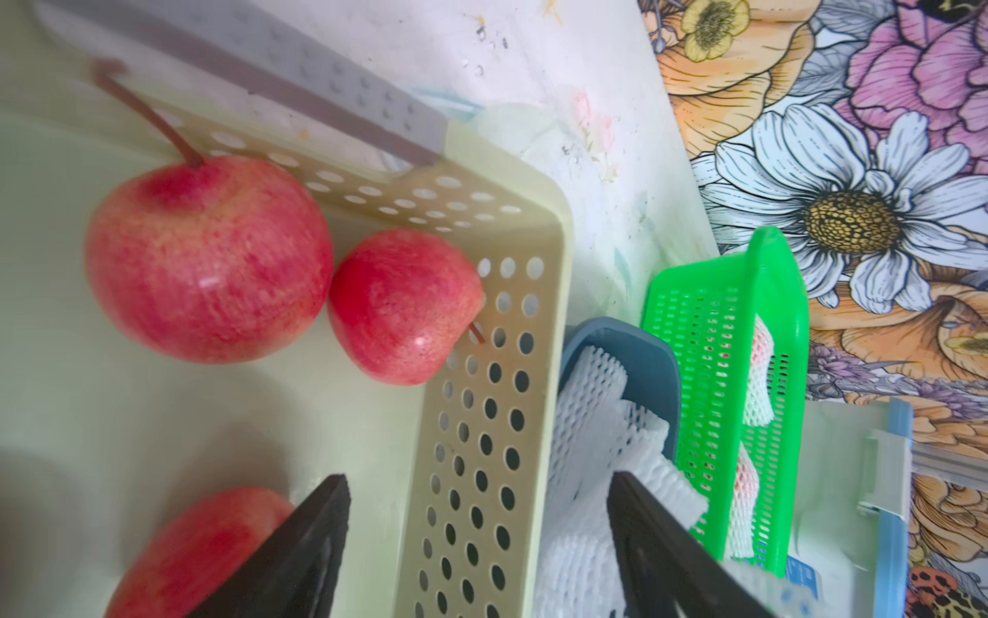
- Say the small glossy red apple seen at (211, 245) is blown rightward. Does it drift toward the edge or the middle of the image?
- the middle
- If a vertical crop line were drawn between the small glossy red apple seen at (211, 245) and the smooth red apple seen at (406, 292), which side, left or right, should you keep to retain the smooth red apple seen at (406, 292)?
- right
